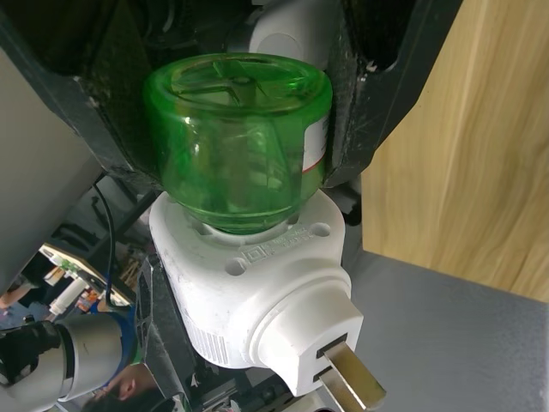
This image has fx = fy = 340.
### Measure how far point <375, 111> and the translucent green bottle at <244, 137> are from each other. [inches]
1.0 in.

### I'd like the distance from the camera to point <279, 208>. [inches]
3.0 in.

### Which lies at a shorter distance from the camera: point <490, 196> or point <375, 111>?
Point <375, 111>.

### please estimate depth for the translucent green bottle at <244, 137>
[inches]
2.7 in.

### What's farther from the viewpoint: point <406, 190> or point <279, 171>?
Point <406, 190>.

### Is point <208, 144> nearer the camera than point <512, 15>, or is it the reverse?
Point <208, 144>.

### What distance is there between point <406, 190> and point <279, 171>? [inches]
14.9 in.

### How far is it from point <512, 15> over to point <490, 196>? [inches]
7.5 in.

